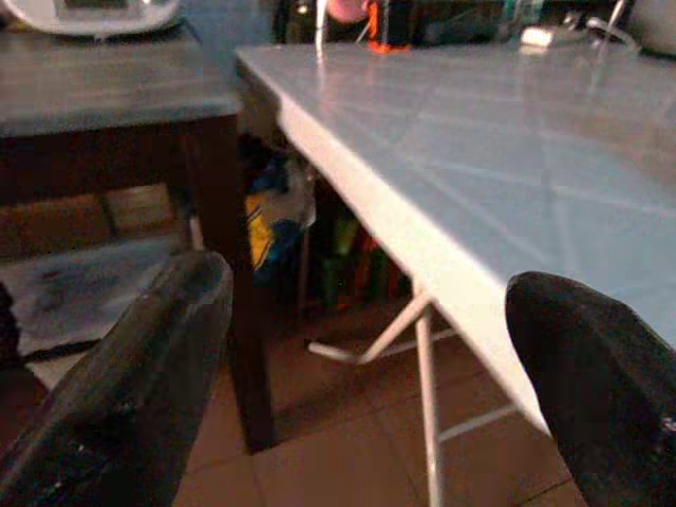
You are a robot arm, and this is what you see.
(1) Estimate how far from the lens the surface at (147, 266) is.
Solution: Roughly 0.919 metres.
(2) Work out how far the surface at (90, 175) is from the camera's viewpoint.
Solution: Roughly 0.444 metres.
(3) What depth does the camera see the surface at (358, 182) at?
Solution: Roughly 0.308 metres.
(4) distance from camera to the surface at (593, 430)?
Solution: Roughly 0.071 metres.
(5) How far would I have to move to get from the surface at (578, 336) to the surface at (433, 477) in a straight line?
Solution: Roughly 0.743 metres.
(6) Estimate how far from the lens the surface at (578, 336) is.
Solution: Roughly 0.076 metres.
(7) Which is nearer to the camera, would you say: the surface at (101, 290) or the surface at (433, 477)?
Solution: The surface at (433, 477).
